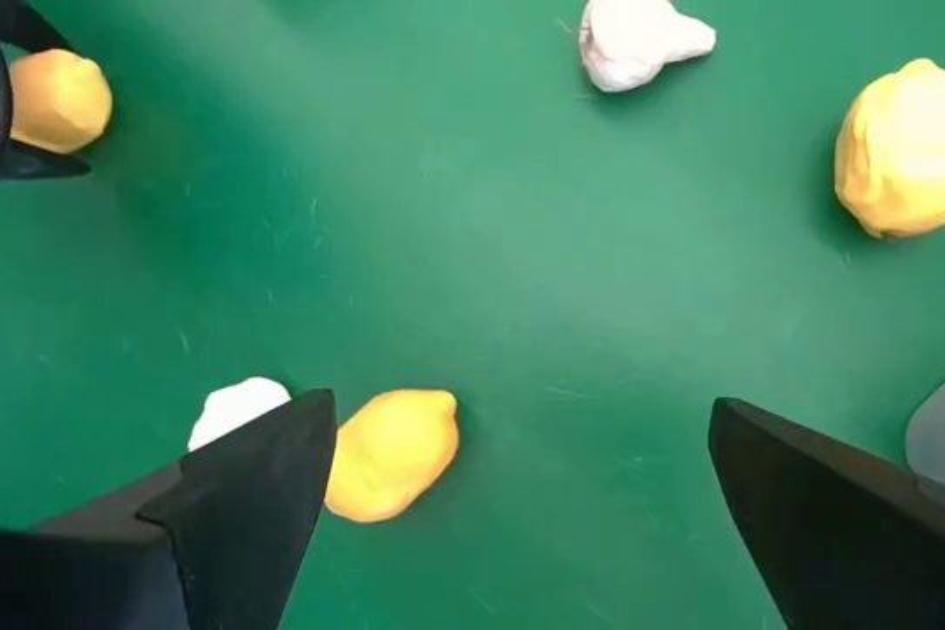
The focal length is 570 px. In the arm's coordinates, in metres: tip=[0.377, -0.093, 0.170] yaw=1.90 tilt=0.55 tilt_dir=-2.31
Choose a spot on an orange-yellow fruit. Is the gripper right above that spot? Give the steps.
Orange-yellow fruit: at (398, 438)
Spot straight below the gripper: (598, 395)
Error right in the picture ≈ -0.084 m
Error up in the picture ≈ -0.019 m
Picture right, in the arm's axes = (cos(yaw), sin(yaw)) = (cos(1.90), sin(1.90)) = (-0.323, 0.946)
Picture up, in the arm's axes = (-sin(yaw), cos(yaw)) = (-0.946, -0.323)
Move = error right × picture right + error up × picture up = -0.084 × (-0.323, 0.946) + (-0.019) × (-0.946, -0.323) = (0.045, -0.073) m
Target = tip + move = (0.377, -0.093) + (0.045, -0.073) = (0.422, -0.166) m
Distance to move = √(0.045² + (-0.073)²) = 0.086 m
Lined up (within 0.02 m)? 0.086 ≥ 0.02, so no
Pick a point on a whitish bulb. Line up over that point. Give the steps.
Whitish bulb: at (639, 35)
Spot straight below the gripper: (598, 395)
Error right in the picture ≈ 0.024 m
Error up in the picture ≈ 0.158 m
Picture right, in the arm's axes = (cos(yaw), sin(yaw)) = (cos(1.90), sin(1.90)) = (-0.323, 0.946)
Picture up, in the arm's axes = (-sin(yaw), cos(yaw)) = (-0.946, -0.323)
Move = error right × picture right + error up × picture up = 0.024 × (-0.323, 0.946) + 0.158 × (-0.946, -0.323) = (-0.157, -0.028) m
Target = tip + move = (0.377, -0.093) + (-0.157, -0.028) = (0.220, -0.121) m
Distance to move = √((-0.157)² + (-0.028)²) = 0.159 m
Lined up to begin with (within 0.02 m)? 0.159 ≥ 0.02, so no
